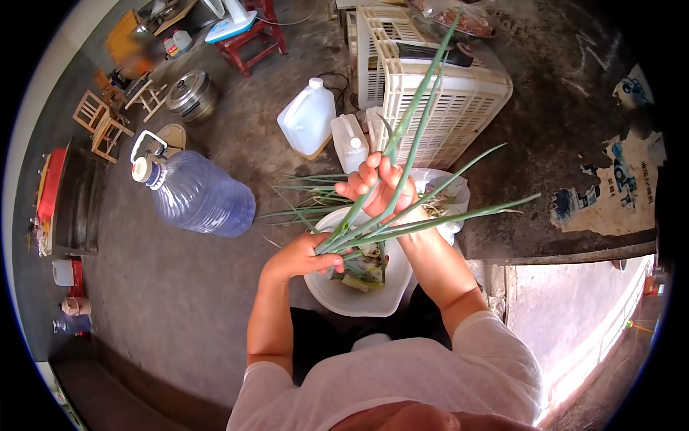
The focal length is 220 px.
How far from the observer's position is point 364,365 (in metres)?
0.274

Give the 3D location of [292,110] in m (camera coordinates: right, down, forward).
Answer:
(-0.137, -0.326, 0.613)

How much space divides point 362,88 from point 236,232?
2.405ft

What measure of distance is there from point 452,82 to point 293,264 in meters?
0.450

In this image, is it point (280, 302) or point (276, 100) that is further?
point (276, 100)

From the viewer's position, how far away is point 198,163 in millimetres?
499

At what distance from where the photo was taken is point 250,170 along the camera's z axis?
879 mm

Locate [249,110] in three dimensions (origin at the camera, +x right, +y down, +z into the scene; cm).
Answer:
(-43.3, -52.3, 93.4)

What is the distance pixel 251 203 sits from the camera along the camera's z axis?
2.574 ft

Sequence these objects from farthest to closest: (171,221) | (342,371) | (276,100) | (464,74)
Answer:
(276,100), (171,221), (464,74), (342,371)

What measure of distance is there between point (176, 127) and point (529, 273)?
1715mm

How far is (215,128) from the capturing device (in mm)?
948

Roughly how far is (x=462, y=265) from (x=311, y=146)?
1.984ft

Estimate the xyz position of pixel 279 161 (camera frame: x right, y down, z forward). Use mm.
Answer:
(-237, -227, 870)

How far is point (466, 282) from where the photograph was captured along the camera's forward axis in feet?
1.022

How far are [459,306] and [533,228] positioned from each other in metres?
0.297

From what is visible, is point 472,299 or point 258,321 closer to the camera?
point 472,299

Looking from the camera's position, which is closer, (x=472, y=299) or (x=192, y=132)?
(x=472, y=299)

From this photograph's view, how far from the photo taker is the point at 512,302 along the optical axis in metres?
0.680

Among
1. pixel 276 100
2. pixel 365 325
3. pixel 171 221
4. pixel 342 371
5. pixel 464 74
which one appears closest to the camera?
pixel 342 371

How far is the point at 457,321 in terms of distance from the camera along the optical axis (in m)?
0.284

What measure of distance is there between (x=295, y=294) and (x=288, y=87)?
36.25 inches

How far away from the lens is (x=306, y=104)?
618mm
